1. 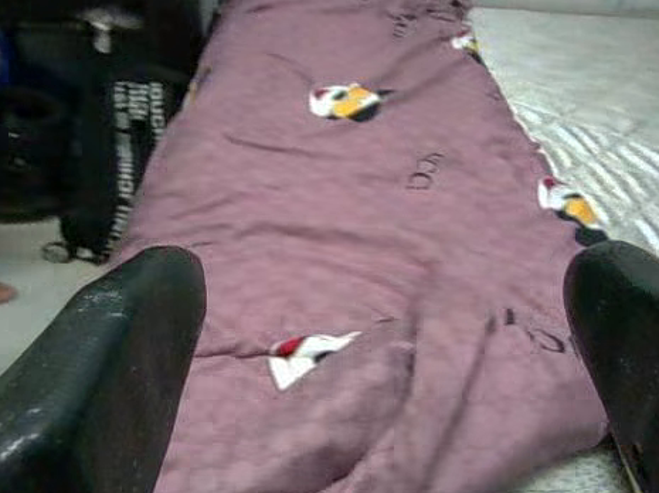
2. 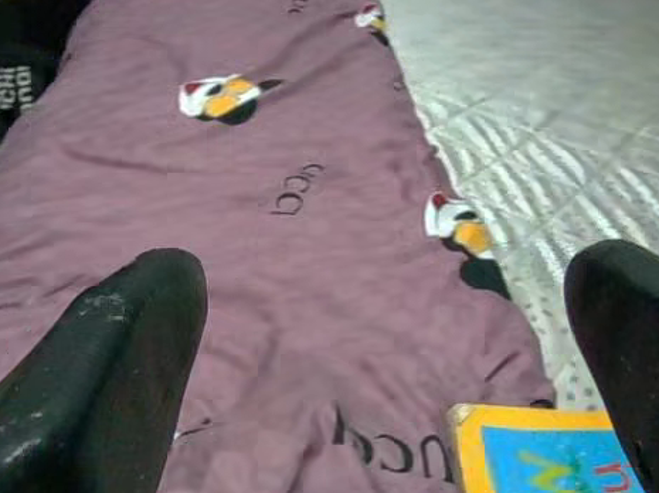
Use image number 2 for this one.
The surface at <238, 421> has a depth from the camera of 27.9 centimeters.
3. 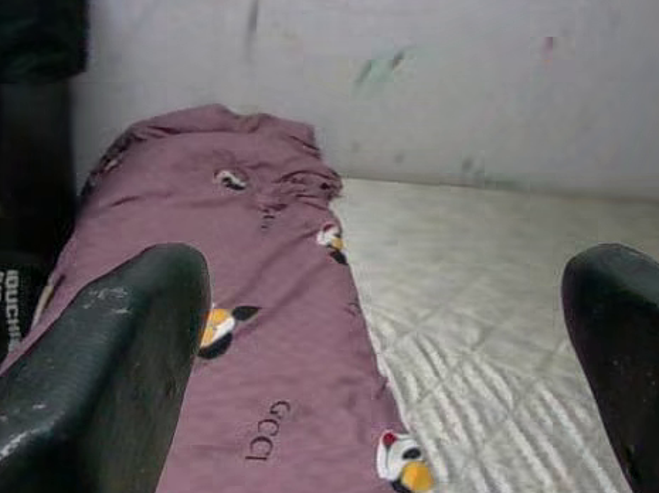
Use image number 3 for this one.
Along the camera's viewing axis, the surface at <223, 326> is 77.1 centimeters out.
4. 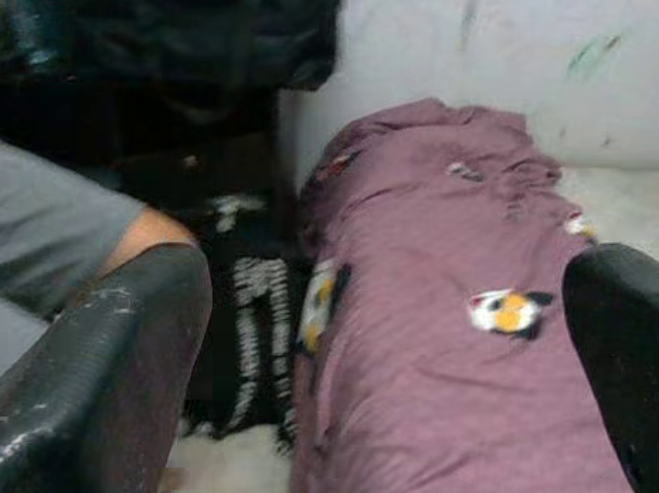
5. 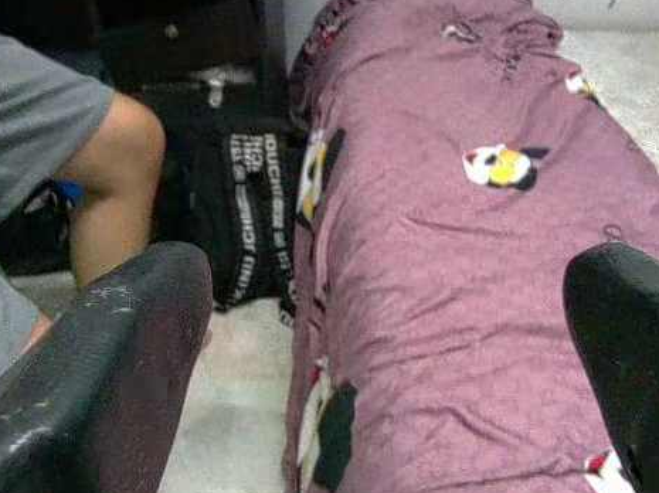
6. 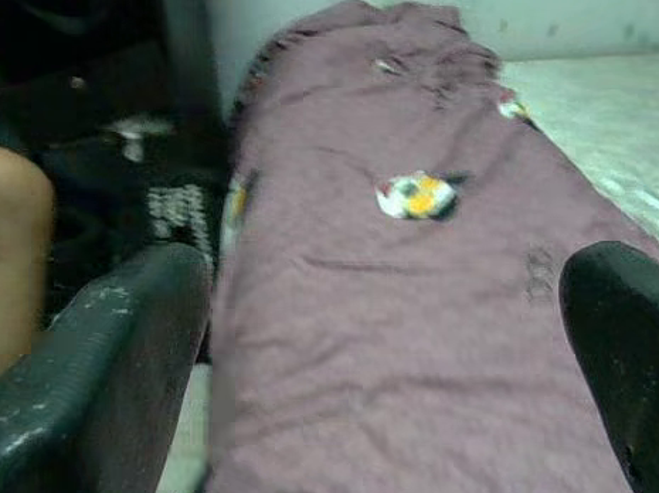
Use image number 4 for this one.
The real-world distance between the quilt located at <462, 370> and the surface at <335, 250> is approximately 38.4 centimeters.
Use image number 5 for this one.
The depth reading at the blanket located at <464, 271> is 60.7 centimeters.
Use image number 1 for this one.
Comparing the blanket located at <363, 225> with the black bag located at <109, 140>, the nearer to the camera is the blanket.
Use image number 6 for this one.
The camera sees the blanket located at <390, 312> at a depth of 51.6 centimeters.
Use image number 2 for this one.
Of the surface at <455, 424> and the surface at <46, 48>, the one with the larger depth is the surface at <46, 48>.
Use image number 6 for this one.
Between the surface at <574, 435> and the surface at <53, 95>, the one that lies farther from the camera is the surface at <53, 95>.
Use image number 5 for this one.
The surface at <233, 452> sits 92.2 centimeters from the camera.
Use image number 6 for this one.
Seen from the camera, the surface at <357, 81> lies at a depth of 101.6 centimeters.
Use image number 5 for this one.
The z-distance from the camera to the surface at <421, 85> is 96.7 centimeters.
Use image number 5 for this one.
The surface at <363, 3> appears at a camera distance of 121.0 centimeters.
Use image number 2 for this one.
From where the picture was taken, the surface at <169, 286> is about 8.7 centimeters away.
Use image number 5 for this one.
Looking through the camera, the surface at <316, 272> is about 76.5 centimeters away.
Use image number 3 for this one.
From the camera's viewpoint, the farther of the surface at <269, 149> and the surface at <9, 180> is the surface at <269, 149>.
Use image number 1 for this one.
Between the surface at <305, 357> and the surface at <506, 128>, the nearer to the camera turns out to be the surface at <305, 357>.
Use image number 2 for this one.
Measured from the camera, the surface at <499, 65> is 86.5 centimeters away.
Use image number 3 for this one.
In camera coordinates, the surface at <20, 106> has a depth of 100.5 centimeters.
